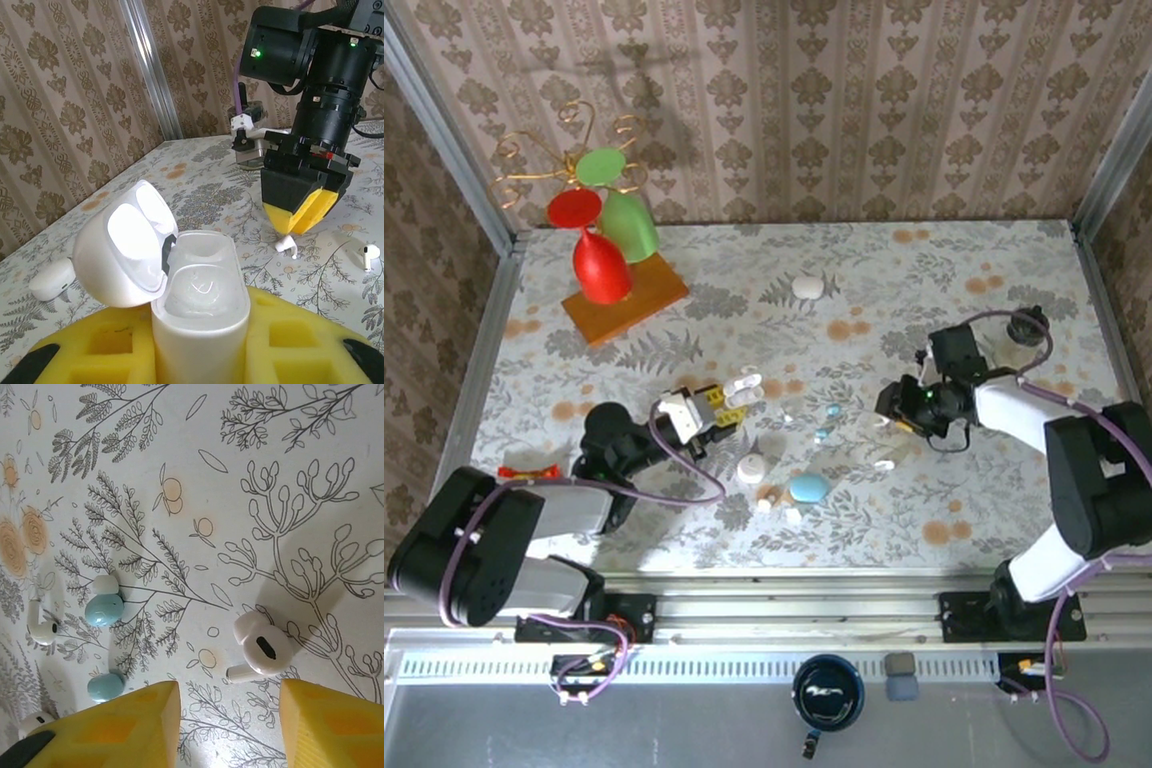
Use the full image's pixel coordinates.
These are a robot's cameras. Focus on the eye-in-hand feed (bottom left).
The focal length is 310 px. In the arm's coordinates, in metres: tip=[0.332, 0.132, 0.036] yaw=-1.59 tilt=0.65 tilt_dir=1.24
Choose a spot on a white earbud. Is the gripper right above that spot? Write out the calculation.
White earbud: at (261, 648)
Where the gripper would land: (249, 677)
Offset right in the image: about 0.003 m
Offset up in the image: about 0.010 m
Image right, in the arm's axes = (cos(yaw), sin(yaw)) = (cos(-1.59), sin(-1.59)) = (-0.019, -1.000)
Image up, in the arm's axes = (-sin(yaw), cos(yaw)) = (1.000, -0.019)
Move = offset right * image right + offset up * image up = 0.003 * (-0.019, -1.000) + 0.010 * (1.000, -0.019) = (0.010, -0.003) m
Target = tip + move = (0.332, 0.132) + (0.010, -0.003) = (0.342, 0.129) m
Distance to move = sqrt(0.010^2 + (-0.003)^2) = 0.010 m
Lined up (within 0.02 m)? 0.010 < 0.02, so yes
